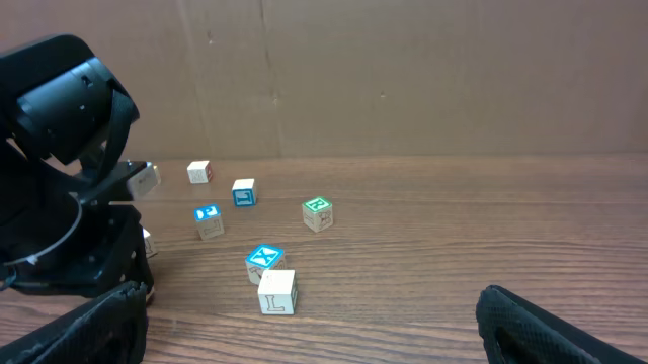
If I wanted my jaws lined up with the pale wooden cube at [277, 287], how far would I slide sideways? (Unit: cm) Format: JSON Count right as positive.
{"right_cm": -4.0}
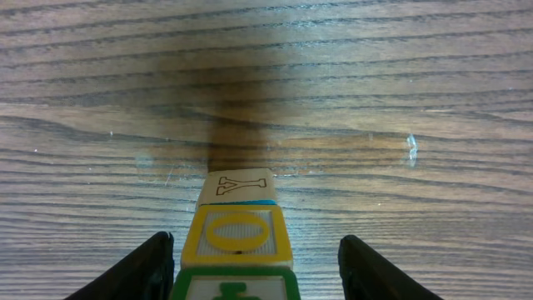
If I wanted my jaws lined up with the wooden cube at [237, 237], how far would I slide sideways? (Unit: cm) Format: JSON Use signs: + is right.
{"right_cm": -0.7}
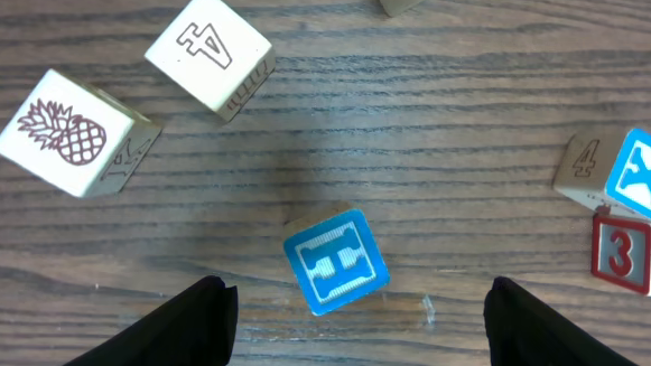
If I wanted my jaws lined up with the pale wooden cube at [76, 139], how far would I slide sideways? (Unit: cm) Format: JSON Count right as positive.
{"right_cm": -8.5}
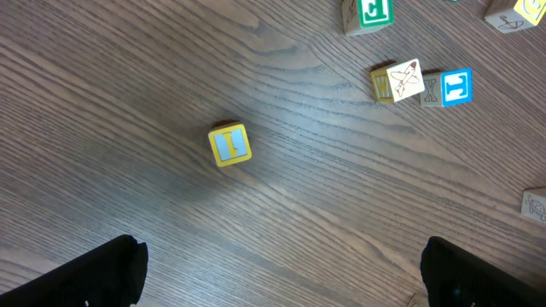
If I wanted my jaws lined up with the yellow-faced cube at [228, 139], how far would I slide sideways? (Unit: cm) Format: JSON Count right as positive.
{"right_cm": -3.7}
